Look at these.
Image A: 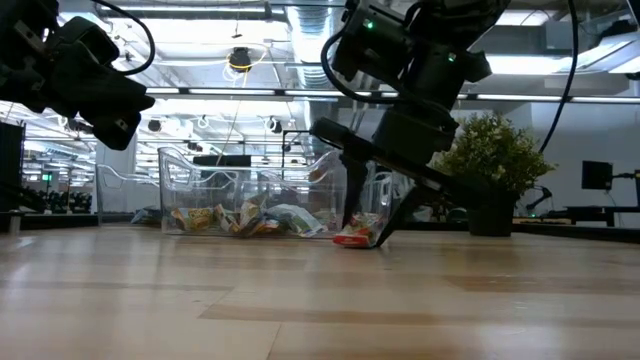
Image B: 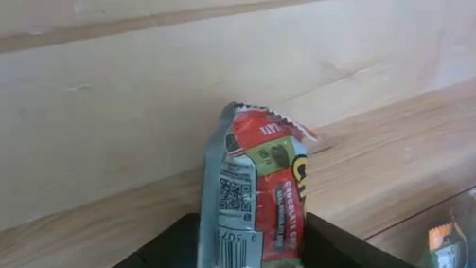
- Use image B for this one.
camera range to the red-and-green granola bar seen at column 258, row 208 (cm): 8
